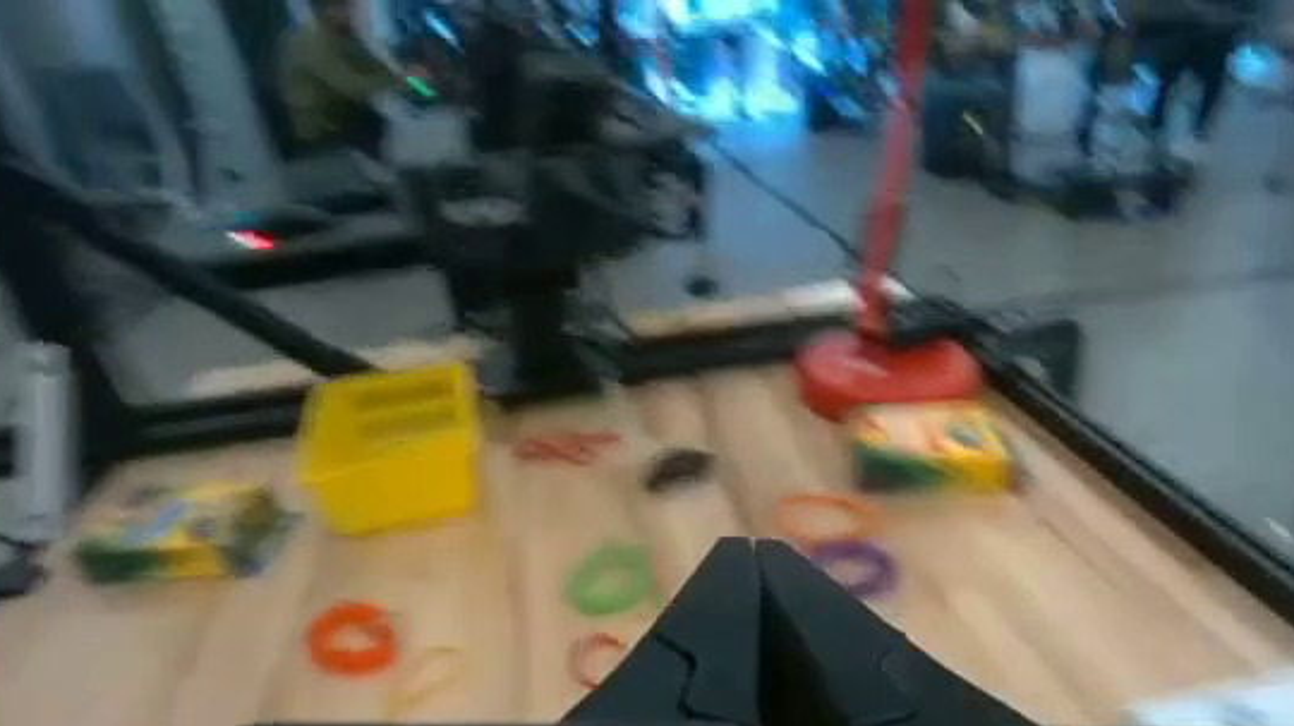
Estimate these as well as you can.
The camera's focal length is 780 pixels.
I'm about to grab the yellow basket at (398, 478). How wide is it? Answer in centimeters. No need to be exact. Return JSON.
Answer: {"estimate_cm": 12}
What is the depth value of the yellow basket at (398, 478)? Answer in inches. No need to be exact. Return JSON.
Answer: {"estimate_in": 20}
